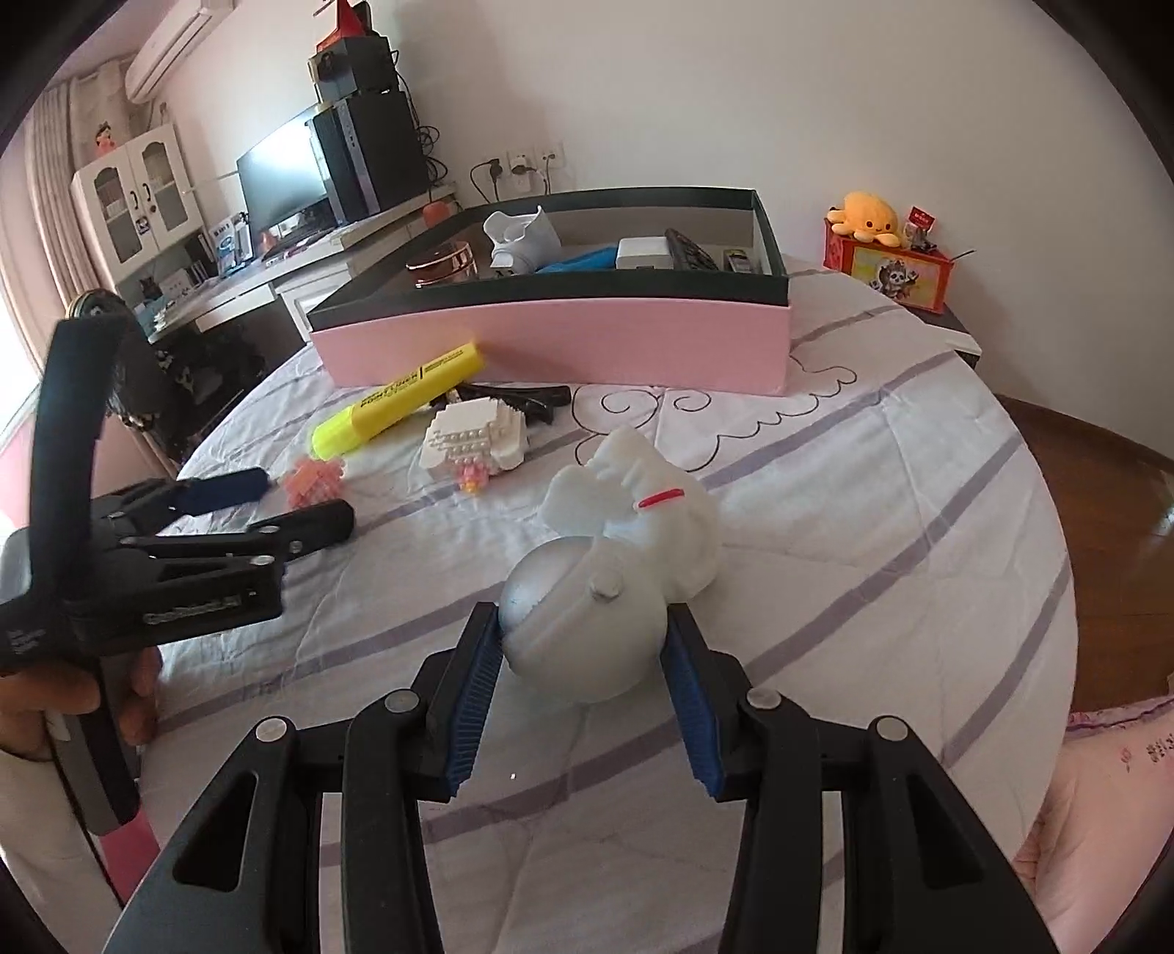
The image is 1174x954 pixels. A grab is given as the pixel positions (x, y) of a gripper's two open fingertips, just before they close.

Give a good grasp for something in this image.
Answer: [[388, 484], [572, 452]]

